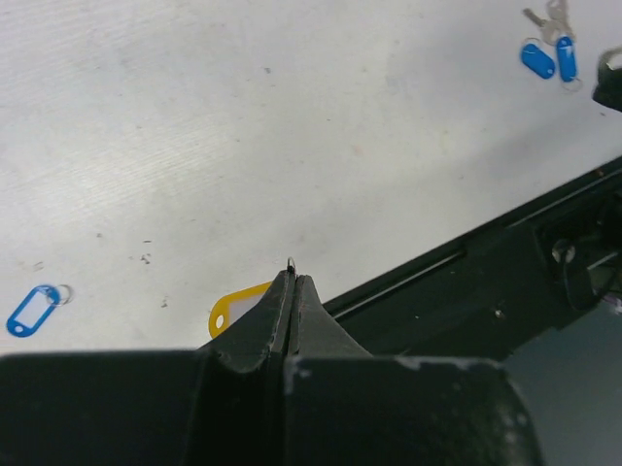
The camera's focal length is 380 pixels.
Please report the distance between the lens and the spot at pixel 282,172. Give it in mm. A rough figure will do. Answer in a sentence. Along the camera's viewing axis, the spot at pixel 282,172 is 353 millimeters out.
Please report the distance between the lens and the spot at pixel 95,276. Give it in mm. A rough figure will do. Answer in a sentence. Along the camera's viewing axis, the spot at pixel 95,276 is 322 millimeters out.
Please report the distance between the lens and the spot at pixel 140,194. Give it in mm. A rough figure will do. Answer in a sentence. Along the camera's viewing axis, the spot at pixel 140,194 is 325 millimeters out.
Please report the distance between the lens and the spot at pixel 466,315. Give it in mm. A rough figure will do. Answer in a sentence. Along the camera's viewing axis, the spot at pixel 466,315 is 414 millimeters out.
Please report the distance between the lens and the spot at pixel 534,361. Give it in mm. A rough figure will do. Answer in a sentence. Along the camera's viewing axis, the spot at pixel 534,361 is 446 millimeters out.
